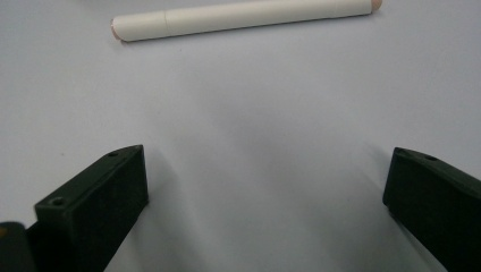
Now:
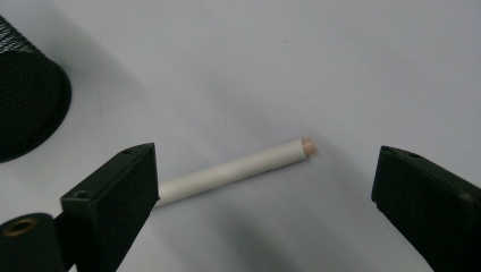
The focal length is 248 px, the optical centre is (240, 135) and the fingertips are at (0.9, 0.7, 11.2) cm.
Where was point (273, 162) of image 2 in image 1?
[336, 9]
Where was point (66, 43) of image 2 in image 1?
out of view
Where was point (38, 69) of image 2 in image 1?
out of view
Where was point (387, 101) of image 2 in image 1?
out of view
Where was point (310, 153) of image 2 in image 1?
[375, 9]
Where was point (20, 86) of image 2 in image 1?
out of view
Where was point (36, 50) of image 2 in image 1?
out of view
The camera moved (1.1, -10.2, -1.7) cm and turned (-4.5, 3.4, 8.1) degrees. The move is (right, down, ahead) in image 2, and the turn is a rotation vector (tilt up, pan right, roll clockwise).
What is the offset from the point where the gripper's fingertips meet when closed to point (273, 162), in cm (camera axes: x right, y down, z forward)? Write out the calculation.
Match in image 1: (336, 9)
Lens distortion: small
Corrected for the turn = (336, 9) rotated by (4.5, -3.4, -8.1) degrees = (303, -26)
Shift in y = -26 - 162 = -188 px
Pixels from centre = -26 - 135 = -161 px
Depth = (focal length * move down - pixels from centre * move ahead) / shift = (248 * (-10.2) - (-161) * (-1.7)) / (-188) = (-2529.6 - 273.7) / (-188) = -2803.3 / (-188) = 14.9 cm
Right of the camera = (x - centre x) * depth / focal length = (273 - 240) * 14.9 / 248 = 2.0 cm
Down from the camera = (y - centre y) * depth / focal length = (162 - 135) * 14.9 / 248 = 1.6 cm
From the fingertips = (right, down, depth) - fingertips = (2.0, 1.6, 14.9) - (0.9, 0.7, 11.2) = (1.1, 0.9, 3.7) cm
Between the fingers? no
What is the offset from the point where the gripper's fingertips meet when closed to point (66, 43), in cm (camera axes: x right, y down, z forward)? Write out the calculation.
Match in image 1: out of view, so can't triangulate
Depth: about 19.1 cm
Right of the camera: about -13.6 cm
Down from the camera: about -7.2 cm
From the fingertips = (right, down, depth) - fingertips = (-13.6, -7.2, 19.1) - (0.9, 0.7, 11.2) = (-14.5, -7.9, 7.9) cm
Between the fingers? no
